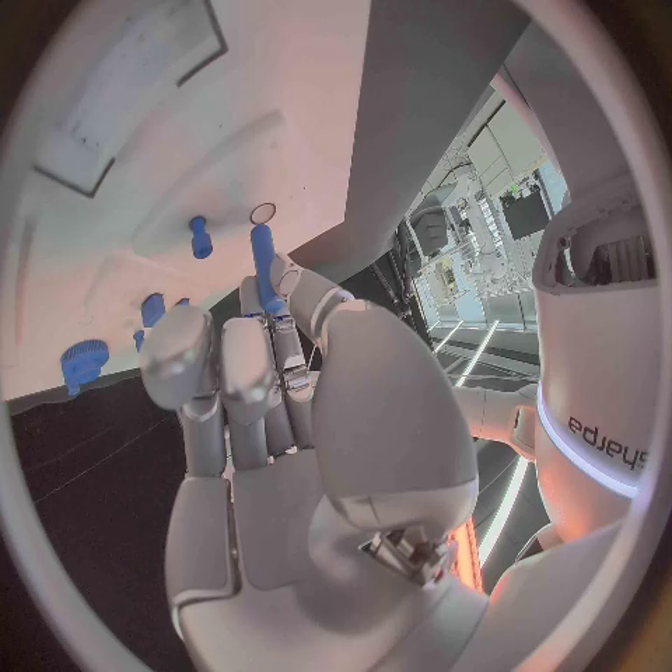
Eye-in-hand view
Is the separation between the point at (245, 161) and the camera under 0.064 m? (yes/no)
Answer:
No.
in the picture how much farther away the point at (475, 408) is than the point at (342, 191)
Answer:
0.162 m.
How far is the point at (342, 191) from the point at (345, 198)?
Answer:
0.017 m or so.
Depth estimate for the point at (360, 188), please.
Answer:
I'd estimate 0.187 m.
